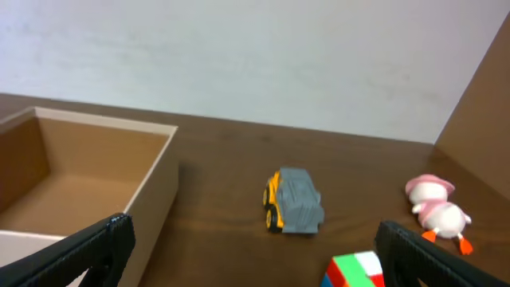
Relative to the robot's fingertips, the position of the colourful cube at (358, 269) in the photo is lower.
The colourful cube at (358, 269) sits 20.1 cm from the gripper's fingertips.
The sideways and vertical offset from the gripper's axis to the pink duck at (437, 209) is 25.3 cm right and 16.0 cm down.
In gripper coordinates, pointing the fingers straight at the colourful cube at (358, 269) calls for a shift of 10.0 cm right and 14.1 cm down.
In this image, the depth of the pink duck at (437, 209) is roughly 35.4 cm.
